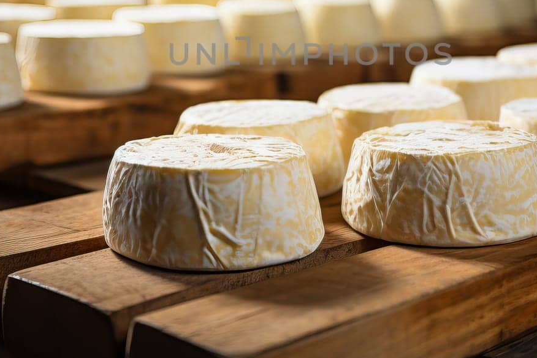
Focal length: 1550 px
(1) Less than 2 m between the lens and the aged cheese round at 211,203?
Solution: yes
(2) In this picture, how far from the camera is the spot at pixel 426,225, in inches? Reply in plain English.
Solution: The z-distance from the camera to the spot at pixel 426,225 is 31.4 in.
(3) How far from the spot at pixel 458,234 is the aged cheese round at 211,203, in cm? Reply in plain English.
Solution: Measured point to point, the aged cheese round at 211,203 and the spot at pixel 458,234 are 13.0 cm apart.
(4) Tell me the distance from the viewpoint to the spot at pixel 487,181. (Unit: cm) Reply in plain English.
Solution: The depth of the spot at pixel 487,181 is 79.6 cm.
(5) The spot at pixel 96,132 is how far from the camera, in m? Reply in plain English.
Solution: The camera sees the spot at pixel 96,132 at a depth of 1.054 m.
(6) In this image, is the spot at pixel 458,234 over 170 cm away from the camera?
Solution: no
